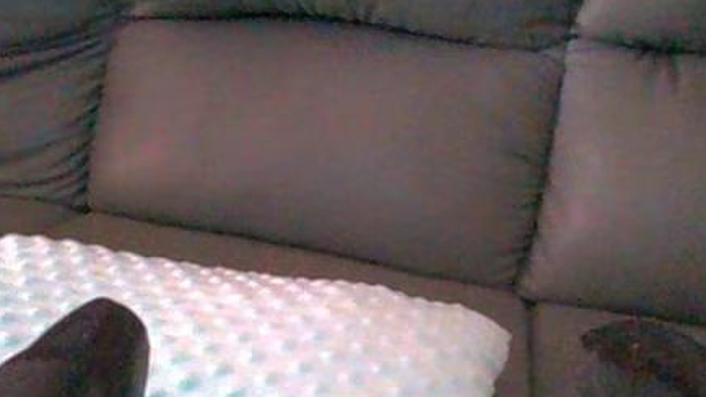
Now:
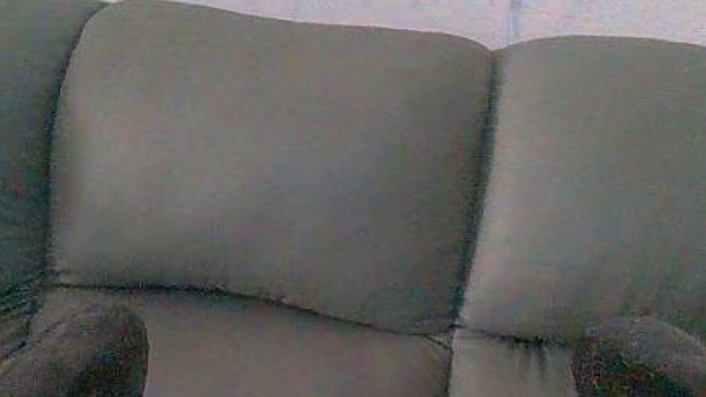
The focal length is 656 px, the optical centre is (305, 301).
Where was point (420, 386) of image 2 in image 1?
[526, 107]
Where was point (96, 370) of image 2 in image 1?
on the gripper
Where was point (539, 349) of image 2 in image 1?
[669, 57]
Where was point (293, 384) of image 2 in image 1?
[384, 107]
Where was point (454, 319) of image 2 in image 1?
[570, 27]
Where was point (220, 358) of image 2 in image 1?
[304, 82]
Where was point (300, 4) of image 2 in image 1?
out of view
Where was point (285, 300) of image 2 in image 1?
[376, 20]
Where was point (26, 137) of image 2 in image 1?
out of view
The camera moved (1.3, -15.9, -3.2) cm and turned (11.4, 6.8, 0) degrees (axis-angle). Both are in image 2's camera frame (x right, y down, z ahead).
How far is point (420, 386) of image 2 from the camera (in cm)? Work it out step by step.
Same point in image 1: (526, 107)
Lens distortion: small
With the camera's turn undone = (526, 107) rotated by (-11.4, -6.8, 0) degrees = (436, 247)
Shift in y = 247 − 386 = -139 px
Pixels from centre = 247 − 301 = -54 px
Depth = (focal length × move down − pixels from centre × move ahead) / shift = (656 × (-15.9) − (-54) × (-3.2)) / (-139) = (-10430.4 − 172.8) / (-139) = -10603.2 / (-139) = 76.3 cm
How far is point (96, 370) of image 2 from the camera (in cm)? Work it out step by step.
Same point in image 1: it moves with the camera, so can't triangulate
Estimated depth ≈ 7.8 cm
